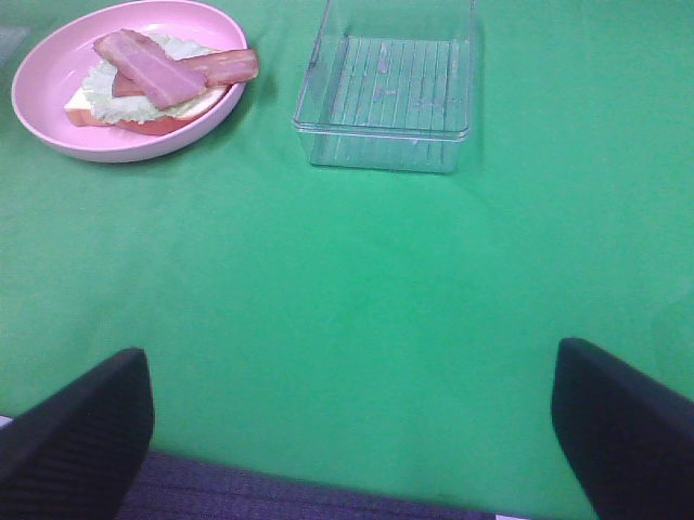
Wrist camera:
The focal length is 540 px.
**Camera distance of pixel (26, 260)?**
39.5cm

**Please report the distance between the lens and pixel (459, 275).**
36.5cm

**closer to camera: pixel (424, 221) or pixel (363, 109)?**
pixel (424, 221)

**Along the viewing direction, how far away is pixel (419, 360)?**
33.3cm

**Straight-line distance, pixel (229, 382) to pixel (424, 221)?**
17.3cm

